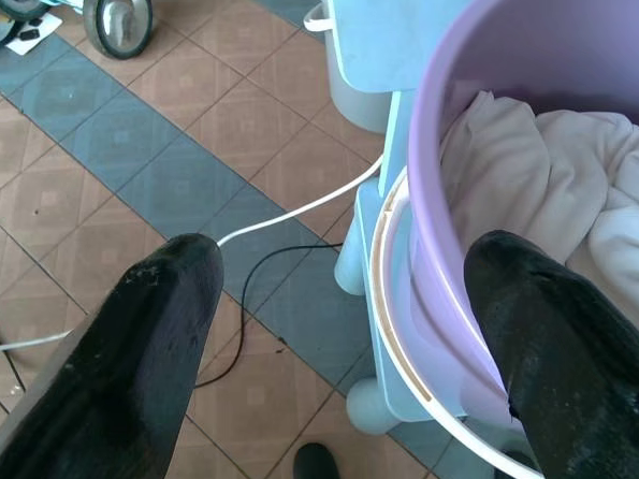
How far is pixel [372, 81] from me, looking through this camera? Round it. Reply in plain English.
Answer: The depth of pixel [372, 81] is 36 cm.
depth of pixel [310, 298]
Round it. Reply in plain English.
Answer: The estimated depth of pixel [310, 298] from the camera is 80 cm.
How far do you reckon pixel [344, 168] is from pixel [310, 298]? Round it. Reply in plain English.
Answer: The distance of pixel [344, 168] from pixel [310, 298] is about 28 cm.
